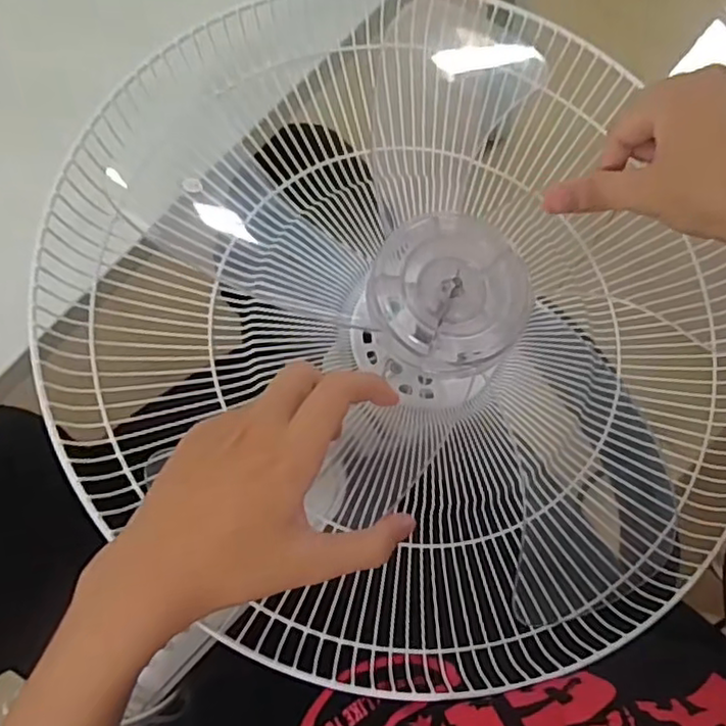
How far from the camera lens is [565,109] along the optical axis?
486 millimetres

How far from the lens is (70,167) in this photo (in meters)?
0.400

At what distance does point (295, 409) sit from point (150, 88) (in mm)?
232

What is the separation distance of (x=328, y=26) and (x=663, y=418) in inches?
13.77

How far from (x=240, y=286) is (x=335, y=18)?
19.3 cm

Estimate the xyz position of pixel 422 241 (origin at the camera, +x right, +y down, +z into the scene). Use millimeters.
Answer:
(34, -65, 368)

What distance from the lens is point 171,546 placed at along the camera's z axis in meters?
0.288

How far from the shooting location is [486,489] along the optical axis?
41.5cm

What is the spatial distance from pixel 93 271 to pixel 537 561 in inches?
12.60

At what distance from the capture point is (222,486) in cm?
29.5

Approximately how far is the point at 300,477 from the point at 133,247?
216 millimetres

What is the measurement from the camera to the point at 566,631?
0.360 m

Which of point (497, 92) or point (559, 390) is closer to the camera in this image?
point (559, 390)

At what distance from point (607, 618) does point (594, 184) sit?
252 millimetres

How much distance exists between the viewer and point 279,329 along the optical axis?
43.2 cm

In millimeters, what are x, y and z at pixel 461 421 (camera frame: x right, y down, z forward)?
(65, 39, 424)

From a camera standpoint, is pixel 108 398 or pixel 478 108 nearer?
pixel 108 398

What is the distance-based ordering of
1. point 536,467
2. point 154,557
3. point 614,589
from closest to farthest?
point 154,557 → point 614,589 → point 536,467

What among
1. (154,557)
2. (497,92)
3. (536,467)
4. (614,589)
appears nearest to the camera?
(154,557)

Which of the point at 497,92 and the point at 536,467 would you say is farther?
the point at 497,92

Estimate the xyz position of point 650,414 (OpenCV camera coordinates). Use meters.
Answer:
(0.203, 0.036, 0.438)

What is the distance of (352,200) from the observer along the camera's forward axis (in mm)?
471

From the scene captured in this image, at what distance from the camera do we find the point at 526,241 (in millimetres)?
461
